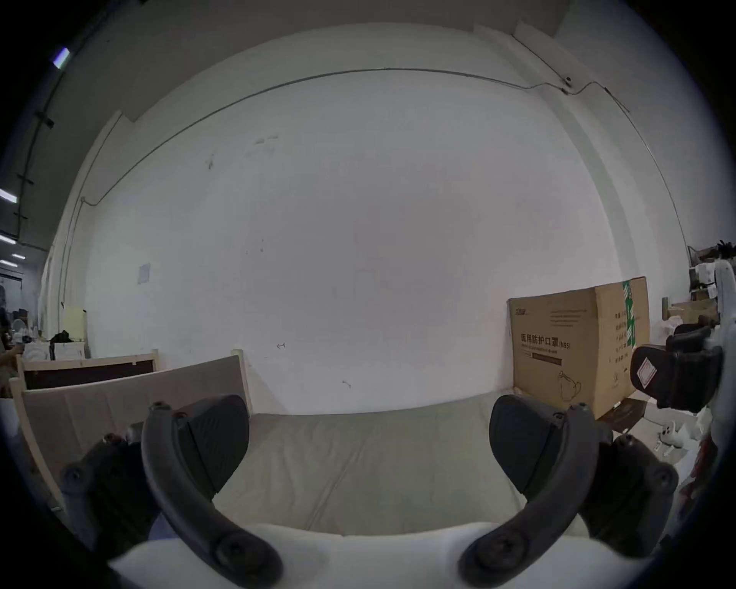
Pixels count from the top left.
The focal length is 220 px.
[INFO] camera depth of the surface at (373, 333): 1074 mm
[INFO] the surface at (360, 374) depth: 1058 mm
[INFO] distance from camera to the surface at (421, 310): 1074 mm
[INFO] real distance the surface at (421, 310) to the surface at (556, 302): 641 mm
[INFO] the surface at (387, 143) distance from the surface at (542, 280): 1274 mm
